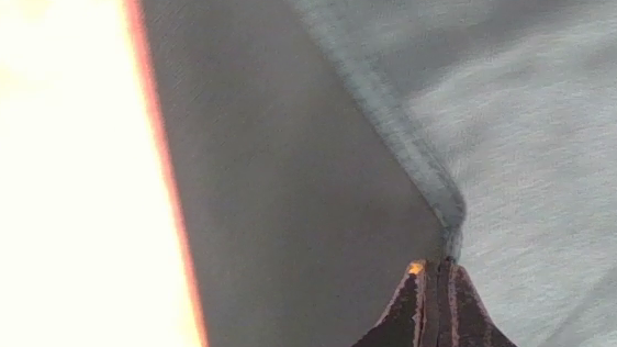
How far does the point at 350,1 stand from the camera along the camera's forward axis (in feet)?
0.525

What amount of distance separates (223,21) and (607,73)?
0.295 feet

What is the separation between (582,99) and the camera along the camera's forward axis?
0.164 meters

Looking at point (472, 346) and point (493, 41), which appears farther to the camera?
point (493, 41)

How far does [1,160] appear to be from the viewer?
16.9 centimetres

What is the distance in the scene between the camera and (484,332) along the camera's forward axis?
0.330 ft

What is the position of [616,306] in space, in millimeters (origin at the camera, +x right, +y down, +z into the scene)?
(81, 35, 177)

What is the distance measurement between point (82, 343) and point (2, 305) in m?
0.019

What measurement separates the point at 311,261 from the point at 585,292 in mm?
72

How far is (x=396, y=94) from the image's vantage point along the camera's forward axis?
6.49 inches

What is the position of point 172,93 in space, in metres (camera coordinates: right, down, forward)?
(-0.029, -0.017, 0.165)

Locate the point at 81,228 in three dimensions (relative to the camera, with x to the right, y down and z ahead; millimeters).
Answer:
(-50, 13, 173)

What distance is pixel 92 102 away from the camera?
0.166m

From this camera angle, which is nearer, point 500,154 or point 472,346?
point 472,346

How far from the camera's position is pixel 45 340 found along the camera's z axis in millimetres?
179

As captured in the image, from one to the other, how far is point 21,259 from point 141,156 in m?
0.036

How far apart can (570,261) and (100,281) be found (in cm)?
11.4

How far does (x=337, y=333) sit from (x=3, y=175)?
0.083 m

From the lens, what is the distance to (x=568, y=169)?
16.9 cm

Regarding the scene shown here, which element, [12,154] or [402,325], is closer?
[402,325]

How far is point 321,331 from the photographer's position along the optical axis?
17.8 cm
